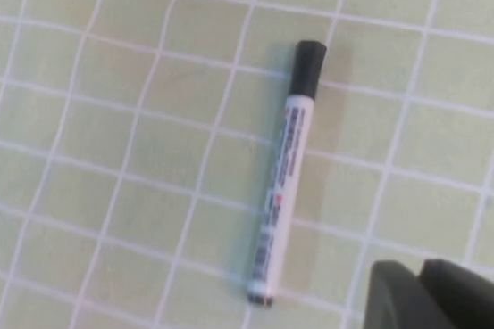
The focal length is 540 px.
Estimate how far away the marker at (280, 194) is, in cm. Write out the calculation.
True size ≈ 14.6 cm
Opposite edges: (259, 303), (311, 41)
Size in the image = √((311 - 259)² + (303 - 41)²) = 267 px
Depth = focal length × true size / size in the image = 540 × 14.6 / 267 = 29.5 cm
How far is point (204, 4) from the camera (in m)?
0.327
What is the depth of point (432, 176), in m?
0.282
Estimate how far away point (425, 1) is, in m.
0.295
